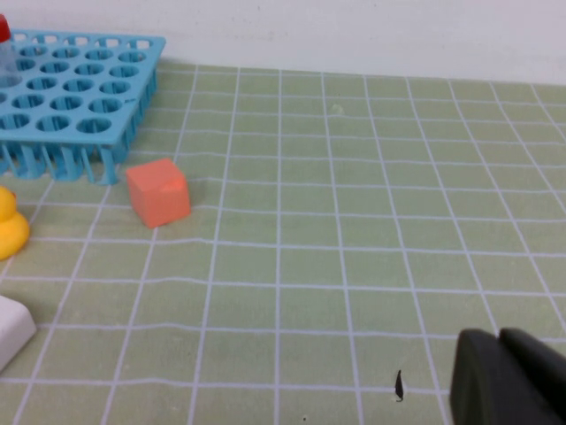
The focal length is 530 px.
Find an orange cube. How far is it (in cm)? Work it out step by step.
Position in the image: (157, 186)
Edges: (150, 162), (167, 222)
Size in pixels = √((167 − 150)² + (222 − 162)²) = 62 px
True size ≈ 4.8 cm
Depth = focal length × true size / size in pixels = 530 × 4.8 / 62 = 41.0 cm
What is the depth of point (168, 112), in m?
0.53
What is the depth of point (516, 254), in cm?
40.7
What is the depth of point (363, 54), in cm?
59.5
